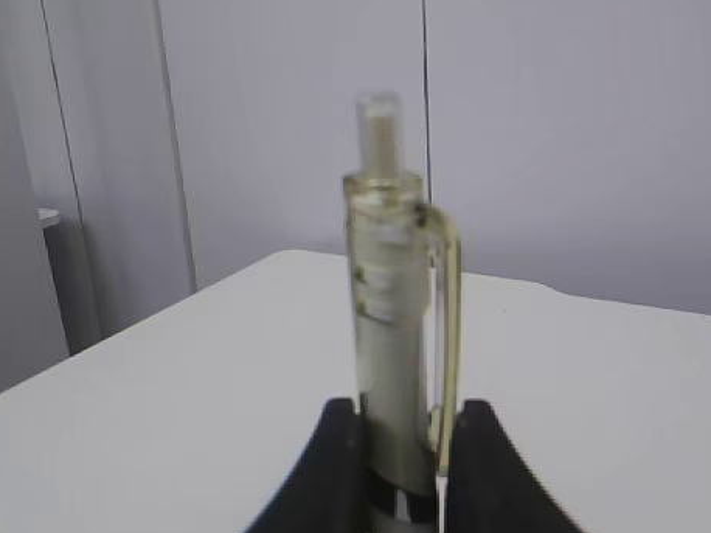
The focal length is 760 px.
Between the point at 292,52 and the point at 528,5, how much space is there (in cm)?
35.7

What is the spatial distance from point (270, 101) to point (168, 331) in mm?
402

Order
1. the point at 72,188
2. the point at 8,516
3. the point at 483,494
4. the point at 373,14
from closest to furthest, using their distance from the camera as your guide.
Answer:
the point at 483,494 < the point at 8,516 < the point at 373,14 < the point at 72,188

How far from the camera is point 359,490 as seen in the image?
0.092 metres

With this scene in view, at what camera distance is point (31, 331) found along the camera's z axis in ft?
4.697

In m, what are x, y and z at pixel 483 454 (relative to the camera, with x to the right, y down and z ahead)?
(0.016, 0.024, 0.095)

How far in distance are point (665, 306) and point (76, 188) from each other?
1.169m

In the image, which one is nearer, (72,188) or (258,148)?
(258,148)

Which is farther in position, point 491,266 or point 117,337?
point 491,266

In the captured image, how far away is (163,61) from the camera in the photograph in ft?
4.131

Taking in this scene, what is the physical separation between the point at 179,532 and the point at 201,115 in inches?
31.59

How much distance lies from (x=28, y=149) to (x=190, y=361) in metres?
1.005

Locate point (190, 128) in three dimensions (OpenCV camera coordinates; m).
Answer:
(-0.266, -0.224, 1.258)

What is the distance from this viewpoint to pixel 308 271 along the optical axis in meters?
1.095

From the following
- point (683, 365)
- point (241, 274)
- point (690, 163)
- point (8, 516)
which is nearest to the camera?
point (8, 516)

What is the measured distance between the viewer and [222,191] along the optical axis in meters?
1.267

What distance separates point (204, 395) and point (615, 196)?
21.21 inches

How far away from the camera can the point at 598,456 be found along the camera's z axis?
60.5 centimetres

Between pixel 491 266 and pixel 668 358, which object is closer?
pixel 668 358

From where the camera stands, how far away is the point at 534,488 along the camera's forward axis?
88 millimetres

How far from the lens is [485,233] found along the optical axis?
1038 mm

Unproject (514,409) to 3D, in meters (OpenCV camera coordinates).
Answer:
(0.145, 0.130, 0.685)

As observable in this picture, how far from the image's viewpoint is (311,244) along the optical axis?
1202mm
